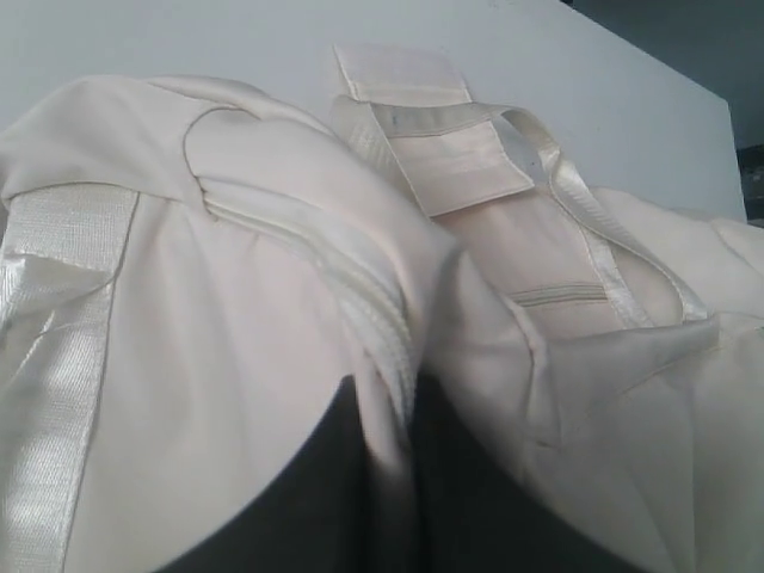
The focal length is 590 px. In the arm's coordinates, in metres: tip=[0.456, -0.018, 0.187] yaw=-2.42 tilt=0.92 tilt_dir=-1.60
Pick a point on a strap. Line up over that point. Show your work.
Strap: pixel (67, 232)
Spot straight below the gripper: (165, 416)
Gap right in the picture: about -0.034 m
Gap up in the picture: about 0.062 m
Picture right, in the arm's axes = (cos(yaw), sin(yaw)) = (cos(-2.42), sin(-2.42)) = (-0.751, -0.661)
Picture up, in the arm's axes = (-sin(yaw), cos(yaw)) = (0.661, -0.751)
Move = gap right * picture right + gap up * picture up = -0.034 * (-0.751, -0.661) + 0.062 * (0.661, -0.751) = (0.067, -0.024) m
New position = tip + move = (0.456, -0.018) + (0.067, -0.024) = (0.523, -0.042) m
Distance to move = sqrt(0.067^2 + (-0.024)^2) = 0.071 m
Lined up before moving (within 0.02 m)? 0.071 >= 0.02, so no
